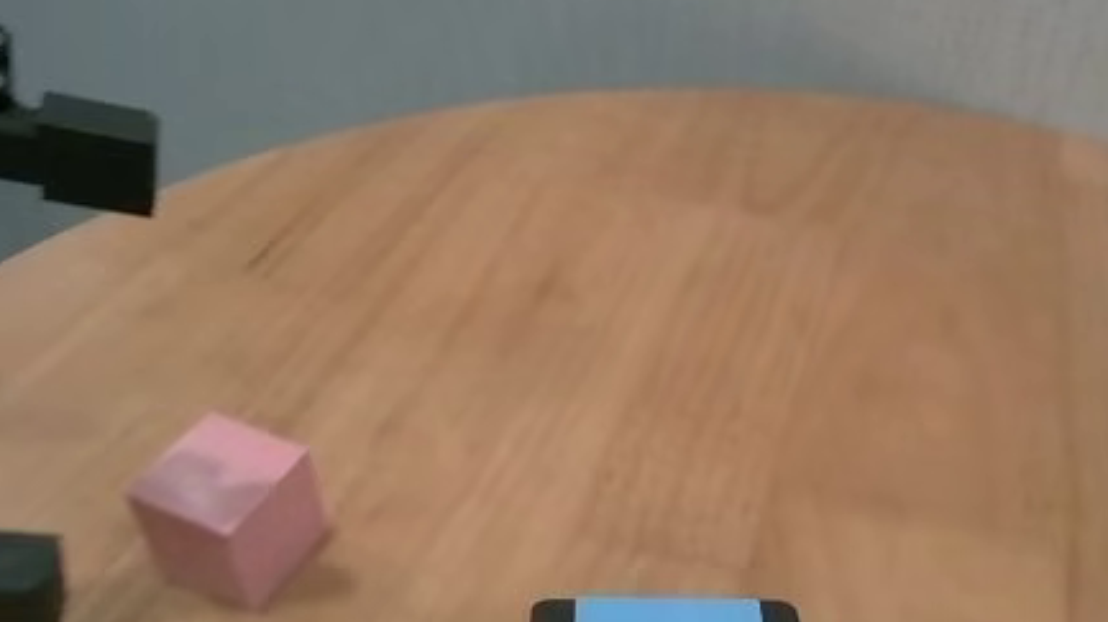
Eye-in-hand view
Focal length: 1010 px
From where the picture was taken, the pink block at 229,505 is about 22.7 cm away.
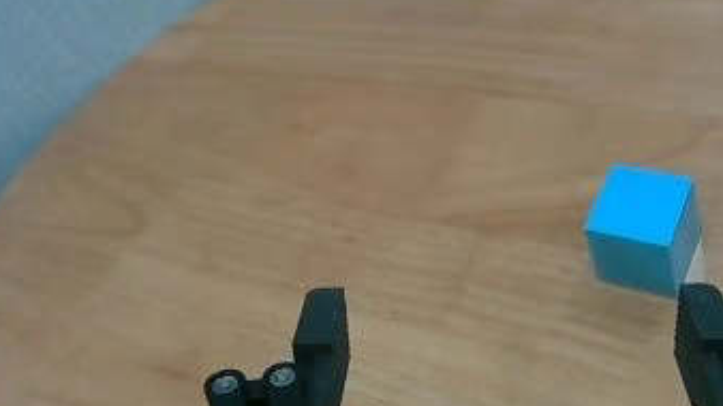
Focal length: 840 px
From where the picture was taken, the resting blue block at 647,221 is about 28.1 cm away.
